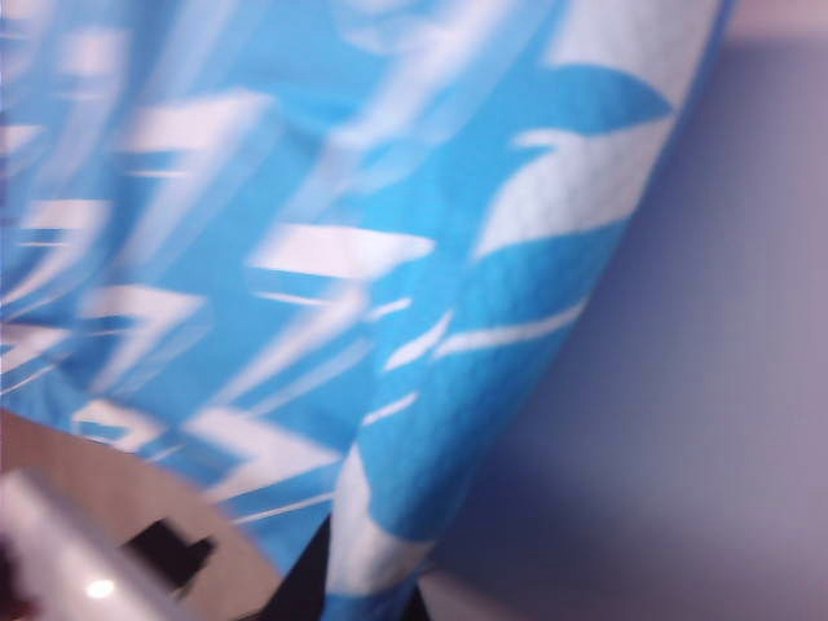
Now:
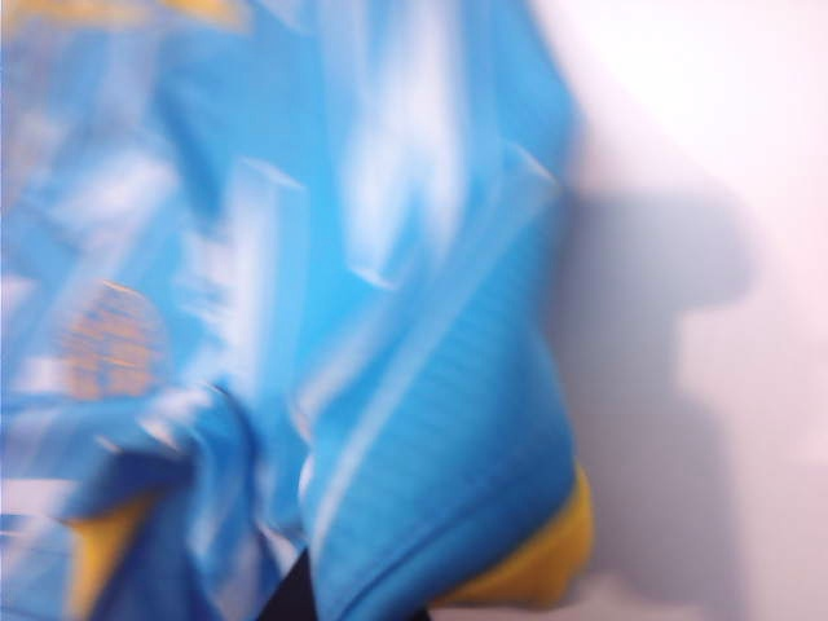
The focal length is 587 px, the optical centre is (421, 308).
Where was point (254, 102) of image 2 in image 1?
out of view
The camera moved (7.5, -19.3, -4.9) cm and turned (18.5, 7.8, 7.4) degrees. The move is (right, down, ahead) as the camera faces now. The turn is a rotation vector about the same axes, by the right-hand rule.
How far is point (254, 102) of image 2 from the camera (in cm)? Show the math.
Match in image 1: out of view, so can't triangulate
Estimated depth ≈ 20.2 cm
